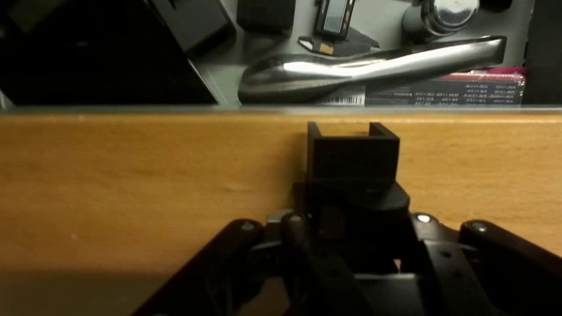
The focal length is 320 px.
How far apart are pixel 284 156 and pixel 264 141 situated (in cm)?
1.4

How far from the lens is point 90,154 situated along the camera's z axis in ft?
0.590

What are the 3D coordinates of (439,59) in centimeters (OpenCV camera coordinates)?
(13.1, -8.4, 26.9)

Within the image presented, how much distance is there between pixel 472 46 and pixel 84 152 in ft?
0.976

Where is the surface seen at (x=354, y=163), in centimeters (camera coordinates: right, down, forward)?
(3.1, 0.2, 13.7)

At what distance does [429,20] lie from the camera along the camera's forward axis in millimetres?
248

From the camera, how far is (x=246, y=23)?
0.855ft

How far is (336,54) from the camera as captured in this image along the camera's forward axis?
0.301 m

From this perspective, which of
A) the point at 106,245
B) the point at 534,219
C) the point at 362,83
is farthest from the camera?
the point at 362,83

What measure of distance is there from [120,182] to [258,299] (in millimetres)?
105

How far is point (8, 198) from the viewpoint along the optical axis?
0.618 ft

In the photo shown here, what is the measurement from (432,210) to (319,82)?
0.140 m

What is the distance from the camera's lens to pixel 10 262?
0.650 feet

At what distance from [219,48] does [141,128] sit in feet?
0.531

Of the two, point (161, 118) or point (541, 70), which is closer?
point (161, 118)

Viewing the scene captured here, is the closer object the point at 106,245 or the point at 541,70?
the point at 106,245

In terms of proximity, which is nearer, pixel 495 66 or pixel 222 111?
pixel 222 111

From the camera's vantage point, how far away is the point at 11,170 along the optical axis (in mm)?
184

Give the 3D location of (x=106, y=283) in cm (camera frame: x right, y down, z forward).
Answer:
(-10.8, 7.6, 19.9)

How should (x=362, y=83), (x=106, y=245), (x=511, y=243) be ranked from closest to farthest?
(x=511, y=243) < (x=106, y=245) < (x=362, y=83)

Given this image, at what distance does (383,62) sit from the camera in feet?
0.883

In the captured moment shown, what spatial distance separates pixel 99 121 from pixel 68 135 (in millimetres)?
20

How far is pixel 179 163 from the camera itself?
17.8cm
